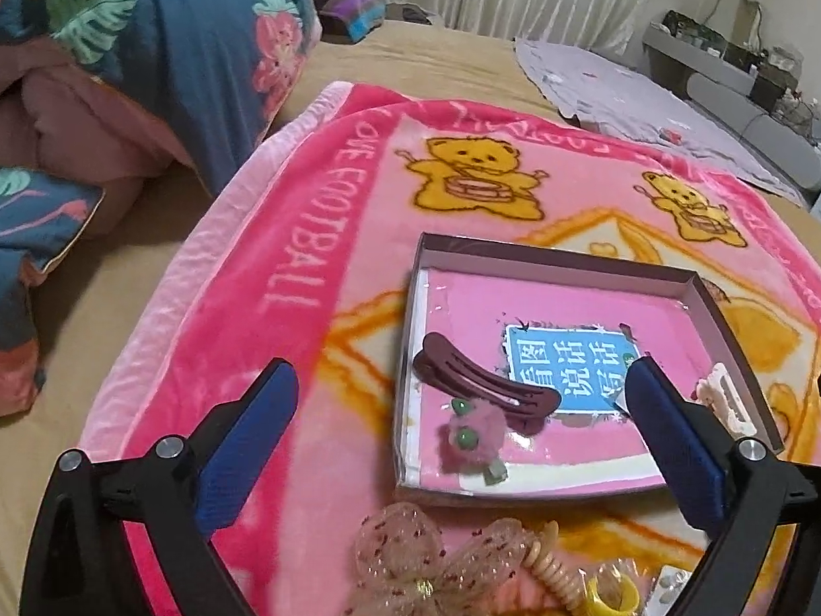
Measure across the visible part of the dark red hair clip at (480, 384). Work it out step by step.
Actual size ≈ 9.9 cm
Edge pixels: (417, 353), (548, 417)
Apparent size = √((548 - 417)² + (417 - 353)²) = 146 px
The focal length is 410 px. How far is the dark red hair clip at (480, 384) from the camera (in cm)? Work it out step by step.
Depth = focal length × actual size / apparent size = 410 × 9.9 / 146 = 27.8 cm
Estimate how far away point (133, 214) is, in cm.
36.2
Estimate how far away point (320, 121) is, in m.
0.53
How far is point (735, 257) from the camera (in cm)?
51.3
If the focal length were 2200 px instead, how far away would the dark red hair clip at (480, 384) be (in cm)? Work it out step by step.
Depth = focal length × actual size / apparent size = 2200 × 9.9 / 146 = 149.2 cm
